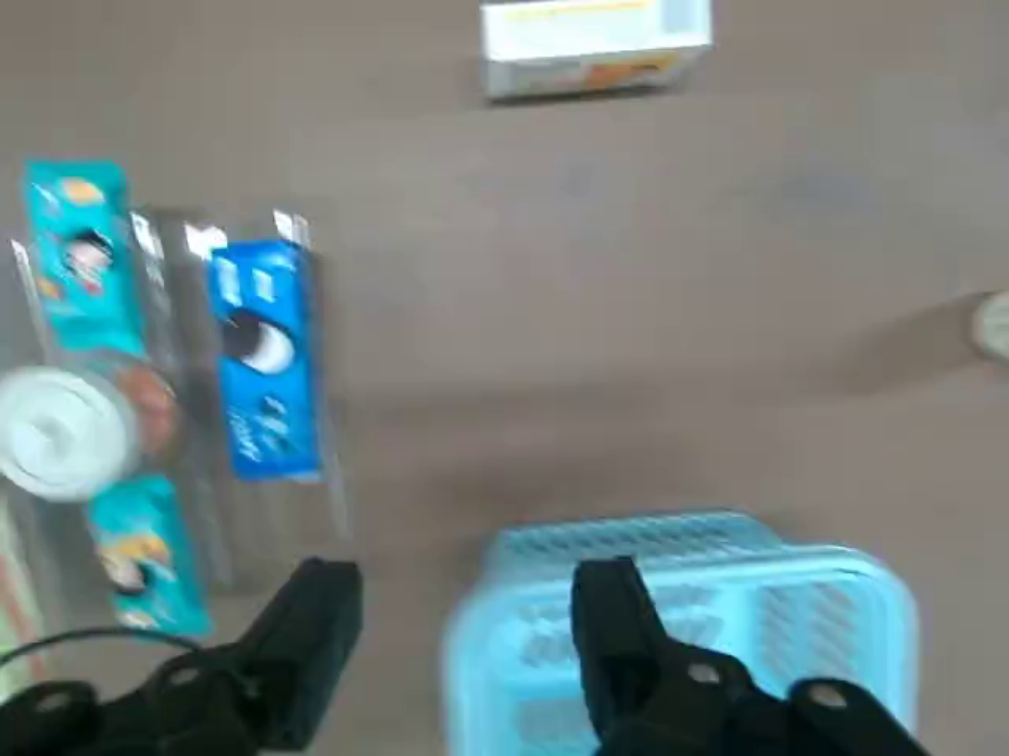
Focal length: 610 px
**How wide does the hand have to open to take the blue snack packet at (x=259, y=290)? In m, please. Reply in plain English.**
Something like 0.068 m.

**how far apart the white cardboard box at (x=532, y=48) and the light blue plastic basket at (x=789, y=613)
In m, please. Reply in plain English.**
It comes to 0.512 m.

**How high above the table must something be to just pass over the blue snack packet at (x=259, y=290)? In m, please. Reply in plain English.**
It reaches 0.086 m.

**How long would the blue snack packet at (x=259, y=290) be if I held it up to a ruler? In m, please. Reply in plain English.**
I'd say 0.175 m.

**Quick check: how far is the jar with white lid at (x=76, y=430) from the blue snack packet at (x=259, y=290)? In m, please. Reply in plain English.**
I'd say 0.147 m.

